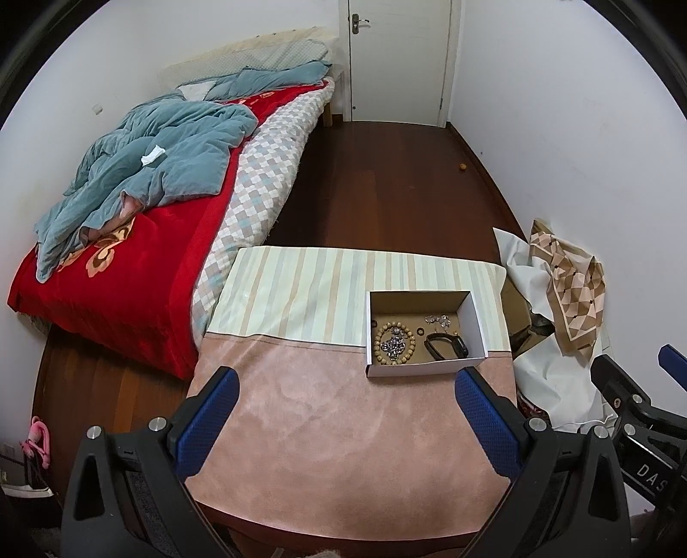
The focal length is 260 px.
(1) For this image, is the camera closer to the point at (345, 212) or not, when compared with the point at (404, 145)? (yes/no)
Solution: Yes.
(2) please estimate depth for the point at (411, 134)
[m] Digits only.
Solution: 1.87
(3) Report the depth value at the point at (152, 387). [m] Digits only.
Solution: 0.79
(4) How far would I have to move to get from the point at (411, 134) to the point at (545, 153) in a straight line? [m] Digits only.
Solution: 1.32
